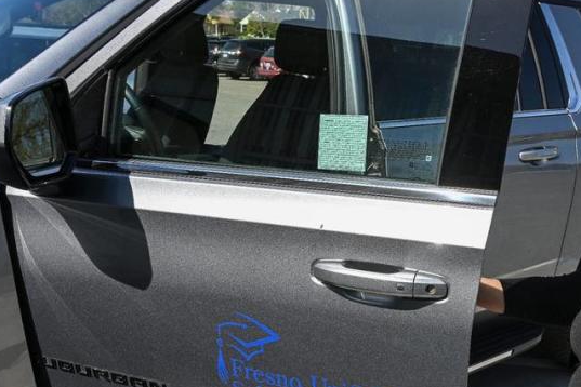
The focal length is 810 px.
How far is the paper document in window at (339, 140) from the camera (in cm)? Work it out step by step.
Endpoints: (343, 114), (343, 172)
True size ~ 14.3 cm
Size in pixels = 172 - 114 = 58 px
Distance from the camera = focal length * true size / size in pixels = 810 * 14.3 / 58 = 199.7 cm
